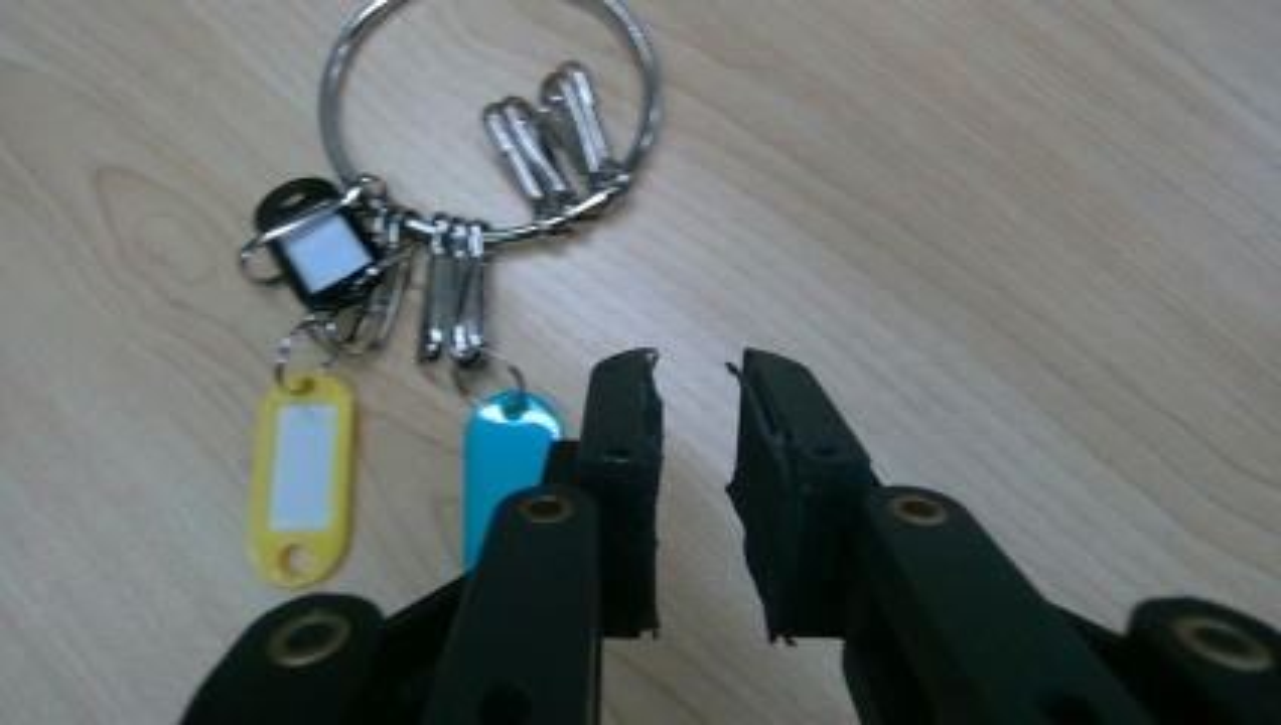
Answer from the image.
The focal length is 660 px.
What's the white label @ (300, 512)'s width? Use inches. 0.5 inches
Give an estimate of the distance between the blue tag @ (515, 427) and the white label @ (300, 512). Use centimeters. 5.0 centimeters
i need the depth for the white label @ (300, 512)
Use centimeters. 14.3 centimeters
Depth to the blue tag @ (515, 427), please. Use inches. 5.8 inches
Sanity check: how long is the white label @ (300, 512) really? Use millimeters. 27 millimeters
